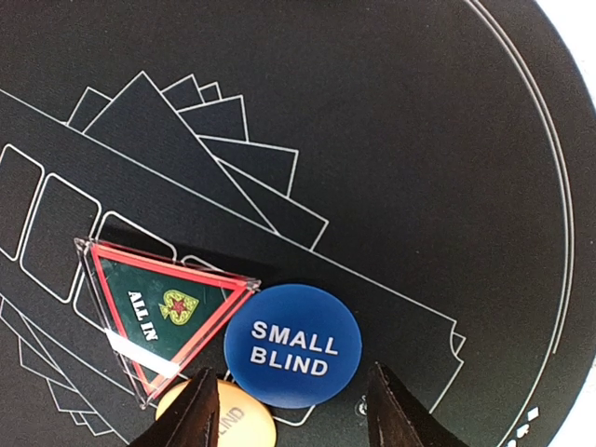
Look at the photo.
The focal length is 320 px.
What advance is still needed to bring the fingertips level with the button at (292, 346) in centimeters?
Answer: 1.4 cm
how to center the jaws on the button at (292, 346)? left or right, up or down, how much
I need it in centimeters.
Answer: left: 0.0 cm; up: 0.3 cm
